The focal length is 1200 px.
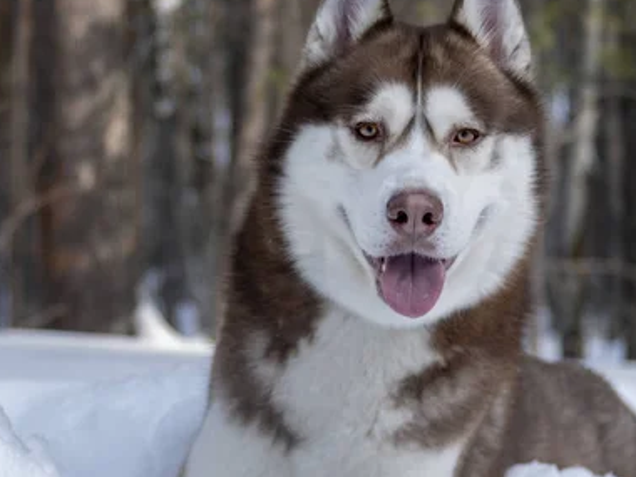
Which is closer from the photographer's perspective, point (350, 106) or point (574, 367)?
point (350, 106)

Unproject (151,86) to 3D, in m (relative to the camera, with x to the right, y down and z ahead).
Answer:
(-1.98, -1.81, 14.15)

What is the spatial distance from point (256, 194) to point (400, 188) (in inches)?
23.9

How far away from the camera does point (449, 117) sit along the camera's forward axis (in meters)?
2.97

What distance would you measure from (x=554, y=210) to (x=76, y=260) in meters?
16.5

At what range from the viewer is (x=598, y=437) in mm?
3837

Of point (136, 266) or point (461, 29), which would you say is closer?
point (461, 29)

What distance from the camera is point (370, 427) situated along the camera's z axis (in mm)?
2995

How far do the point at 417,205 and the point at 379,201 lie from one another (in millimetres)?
107

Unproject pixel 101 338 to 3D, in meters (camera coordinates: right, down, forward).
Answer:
(-1.23, 0.57, 6.77)

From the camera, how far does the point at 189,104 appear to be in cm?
1538

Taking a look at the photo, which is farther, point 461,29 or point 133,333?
point 133,333

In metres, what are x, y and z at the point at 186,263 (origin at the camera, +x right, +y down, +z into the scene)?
(-2.15, 0.41, 19.52)

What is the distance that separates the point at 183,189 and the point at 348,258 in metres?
14.7

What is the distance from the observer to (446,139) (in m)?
2.96

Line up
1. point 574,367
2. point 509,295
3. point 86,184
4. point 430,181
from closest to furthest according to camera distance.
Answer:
point 430,181
point 509,295
point 574,367
point 86,184

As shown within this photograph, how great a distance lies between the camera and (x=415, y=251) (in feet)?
9.22

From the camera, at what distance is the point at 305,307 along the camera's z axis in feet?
10.1

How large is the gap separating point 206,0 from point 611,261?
455 centimetres

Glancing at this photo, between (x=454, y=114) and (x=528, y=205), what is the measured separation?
0.34m

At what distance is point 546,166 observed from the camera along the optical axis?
10.7 ft

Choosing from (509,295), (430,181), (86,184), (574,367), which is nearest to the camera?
(430,181)

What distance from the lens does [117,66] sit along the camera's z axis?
7.58 metres
